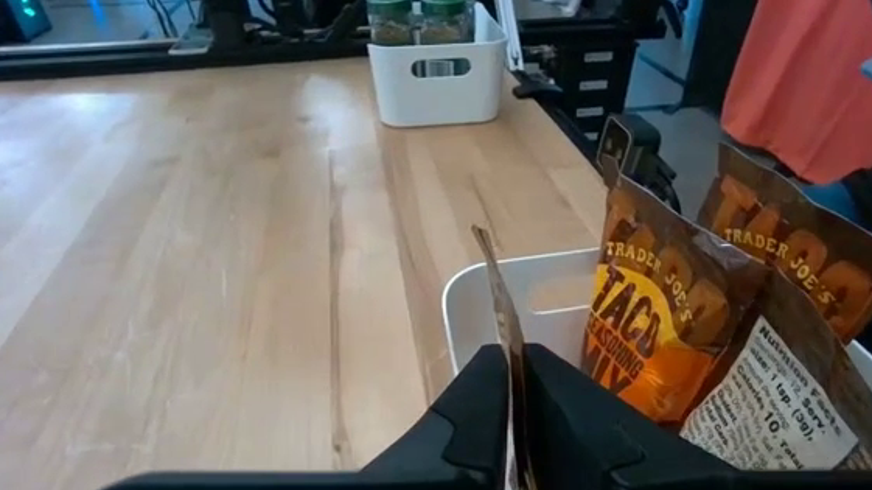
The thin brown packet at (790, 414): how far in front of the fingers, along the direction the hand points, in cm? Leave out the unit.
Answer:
2.0
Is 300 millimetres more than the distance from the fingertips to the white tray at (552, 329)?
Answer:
yes
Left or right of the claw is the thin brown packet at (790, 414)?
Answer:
right
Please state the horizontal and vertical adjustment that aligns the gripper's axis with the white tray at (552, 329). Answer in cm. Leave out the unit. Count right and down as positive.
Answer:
(3.4, 4.5)
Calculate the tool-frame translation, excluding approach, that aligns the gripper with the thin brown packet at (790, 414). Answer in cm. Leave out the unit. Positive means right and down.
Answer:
(8.1, 2.5)
